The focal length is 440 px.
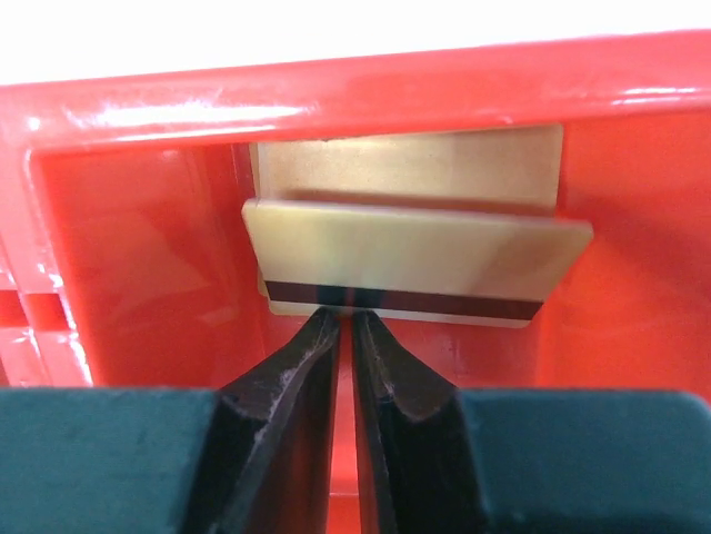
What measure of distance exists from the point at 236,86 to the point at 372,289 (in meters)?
0.084

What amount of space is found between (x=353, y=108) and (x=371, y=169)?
0.197ft

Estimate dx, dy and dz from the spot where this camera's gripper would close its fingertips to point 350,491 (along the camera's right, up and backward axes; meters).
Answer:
(0.002, -0.075, -0.030)

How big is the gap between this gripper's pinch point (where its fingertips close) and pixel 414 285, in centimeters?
2.9

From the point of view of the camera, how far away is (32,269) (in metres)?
0.073

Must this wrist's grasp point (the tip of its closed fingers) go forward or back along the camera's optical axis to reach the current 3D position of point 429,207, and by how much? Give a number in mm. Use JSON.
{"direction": "back", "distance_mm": 23}

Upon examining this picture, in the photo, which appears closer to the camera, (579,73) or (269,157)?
(579,73)

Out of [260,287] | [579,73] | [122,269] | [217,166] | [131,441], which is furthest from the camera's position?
[260,287]

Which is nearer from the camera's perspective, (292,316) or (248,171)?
(248,171)

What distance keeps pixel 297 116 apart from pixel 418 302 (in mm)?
87

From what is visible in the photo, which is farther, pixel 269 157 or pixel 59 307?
pixel 269 157

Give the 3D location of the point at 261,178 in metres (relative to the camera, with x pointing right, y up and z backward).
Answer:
(-0.027, 0.025, -0.127)

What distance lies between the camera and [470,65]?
65mm

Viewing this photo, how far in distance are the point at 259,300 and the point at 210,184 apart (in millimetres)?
49

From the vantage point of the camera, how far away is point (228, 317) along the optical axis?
13.0 cm

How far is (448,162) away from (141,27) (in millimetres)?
95

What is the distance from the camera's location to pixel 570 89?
62mm

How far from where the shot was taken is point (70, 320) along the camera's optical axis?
0.077 meters

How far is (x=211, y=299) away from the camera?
120 mm

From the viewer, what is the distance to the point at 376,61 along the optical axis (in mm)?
64

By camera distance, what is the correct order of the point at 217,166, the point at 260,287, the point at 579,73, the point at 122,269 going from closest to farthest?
the point at 579,73
the point at 122,269
the point at 217,166
the point at 260,287

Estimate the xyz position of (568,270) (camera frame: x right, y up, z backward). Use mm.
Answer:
(67, -2, -135)

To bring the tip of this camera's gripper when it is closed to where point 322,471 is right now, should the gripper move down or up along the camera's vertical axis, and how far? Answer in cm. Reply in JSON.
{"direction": "down", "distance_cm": 3.2}

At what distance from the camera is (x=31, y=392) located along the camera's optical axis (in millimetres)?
33

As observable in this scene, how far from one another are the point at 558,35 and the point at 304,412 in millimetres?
116

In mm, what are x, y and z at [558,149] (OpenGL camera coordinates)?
(57, 32, -120)

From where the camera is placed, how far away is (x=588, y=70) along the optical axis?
6.2 cm
